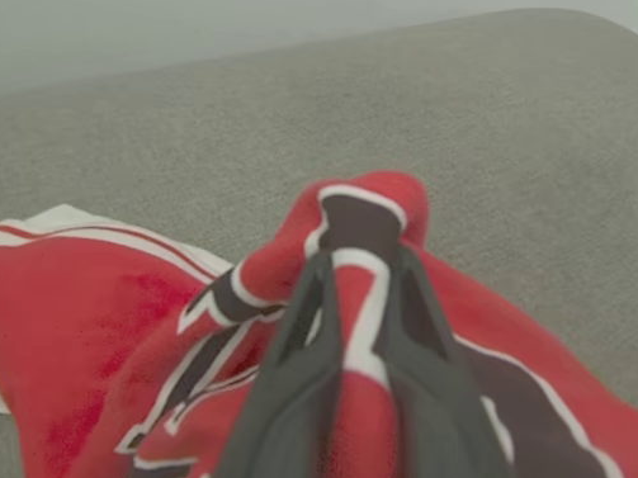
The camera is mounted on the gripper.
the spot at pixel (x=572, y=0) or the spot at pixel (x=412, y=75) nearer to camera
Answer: the spot at pixel (x=412, y=75)
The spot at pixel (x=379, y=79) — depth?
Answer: 40.3 centimeters
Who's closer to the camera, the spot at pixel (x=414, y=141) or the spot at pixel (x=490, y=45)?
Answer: the spot at pixel (x=414, y=141)
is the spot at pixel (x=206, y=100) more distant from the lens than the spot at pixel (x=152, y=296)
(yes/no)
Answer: yes
